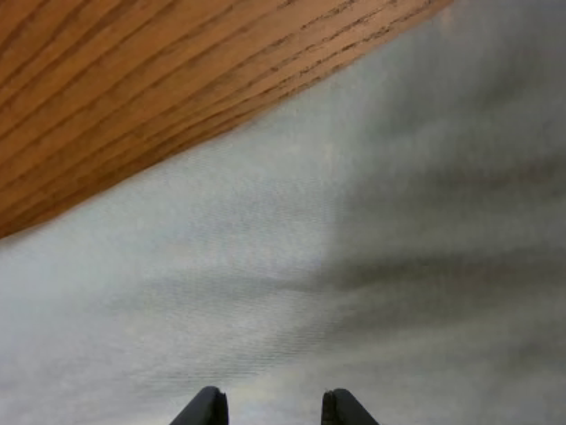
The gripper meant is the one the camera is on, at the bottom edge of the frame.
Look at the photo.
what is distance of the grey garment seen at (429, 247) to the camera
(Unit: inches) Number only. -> 5.9
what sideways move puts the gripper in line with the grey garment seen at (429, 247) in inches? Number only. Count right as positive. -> 2.0
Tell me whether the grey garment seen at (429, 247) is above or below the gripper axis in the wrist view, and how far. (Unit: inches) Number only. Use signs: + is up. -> 0.4
